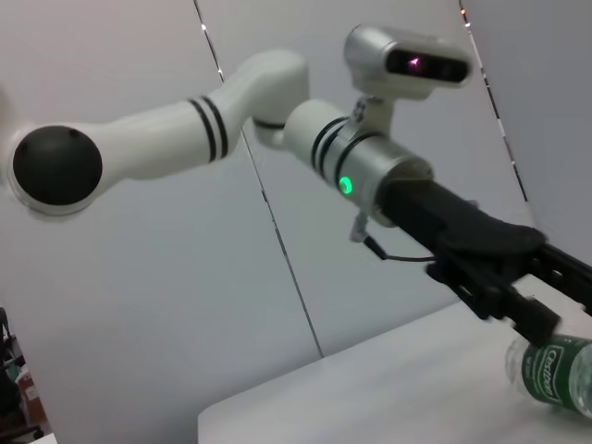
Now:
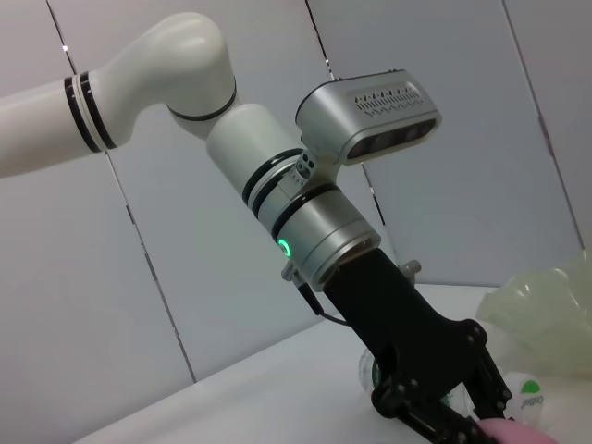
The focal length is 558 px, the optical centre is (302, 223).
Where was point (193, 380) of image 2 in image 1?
[320, 355]
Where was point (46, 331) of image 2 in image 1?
[185, 299]
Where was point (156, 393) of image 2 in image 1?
[285, 364]
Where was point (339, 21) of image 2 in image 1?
out of view
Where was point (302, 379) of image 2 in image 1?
[435, 364]
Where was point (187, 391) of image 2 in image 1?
[314, 365]
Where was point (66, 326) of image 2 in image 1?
[202, 294]
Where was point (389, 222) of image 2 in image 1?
[533, 199]
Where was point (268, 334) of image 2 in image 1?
[396, 313]
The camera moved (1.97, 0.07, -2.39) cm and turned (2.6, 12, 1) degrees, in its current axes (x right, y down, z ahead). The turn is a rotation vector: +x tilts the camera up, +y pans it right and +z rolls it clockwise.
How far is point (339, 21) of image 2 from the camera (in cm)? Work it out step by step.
In image 1: out of view, so can't triangulate
Depth ≈ 90.8 cm
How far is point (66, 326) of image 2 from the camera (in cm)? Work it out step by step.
In image 1: (202, 294)
Lens distortion: small
With the camera's turn undone = (202, 294) rotated by (-2.6, -12, -1) degrees = (75, 328)
Disparity in x = 75 - 66 = 9 px, too small to triangulate
Depth ≈ 81.7 cm
